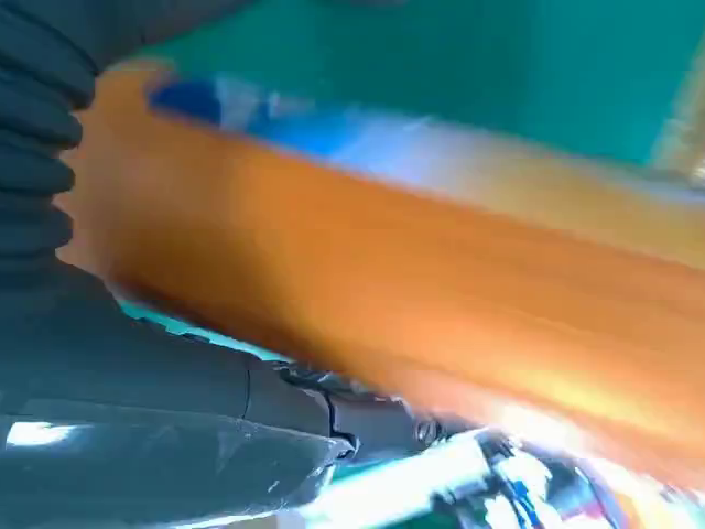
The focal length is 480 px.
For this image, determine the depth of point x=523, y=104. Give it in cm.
Looks like 24.0 cm.
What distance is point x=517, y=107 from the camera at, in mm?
It's 241 mm away.
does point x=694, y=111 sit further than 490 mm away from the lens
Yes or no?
No.
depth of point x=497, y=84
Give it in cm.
It's 22.7 cm away.
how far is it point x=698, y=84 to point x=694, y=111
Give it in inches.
That's roughly 0.9 in.
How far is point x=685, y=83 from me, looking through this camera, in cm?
Roughly 25.6 cm.
